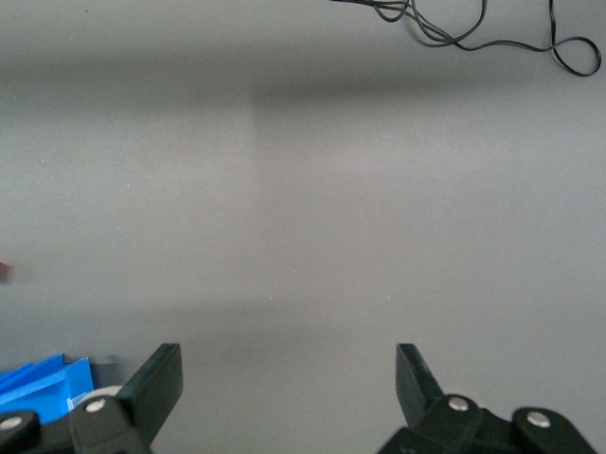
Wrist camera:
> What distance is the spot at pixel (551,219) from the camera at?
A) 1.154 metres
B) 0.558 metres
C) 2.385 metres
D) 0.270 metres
B) 0.558 metres
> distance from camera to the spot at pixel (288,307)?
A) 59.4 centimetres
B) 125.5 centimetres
A) 59.4 centimetres
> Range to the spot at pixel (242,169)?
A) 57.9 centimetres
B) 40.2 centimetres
A) 57.9 centimetres
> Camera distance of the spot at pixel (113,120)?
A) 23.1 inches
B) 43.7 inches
A) 23.1 inches
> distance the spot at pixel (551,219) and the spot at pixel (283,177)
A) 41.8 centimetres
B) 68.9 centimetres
A) 41.8 centimetres
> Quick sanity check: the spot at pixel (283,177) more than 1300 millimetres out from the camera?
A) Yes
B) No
B) No
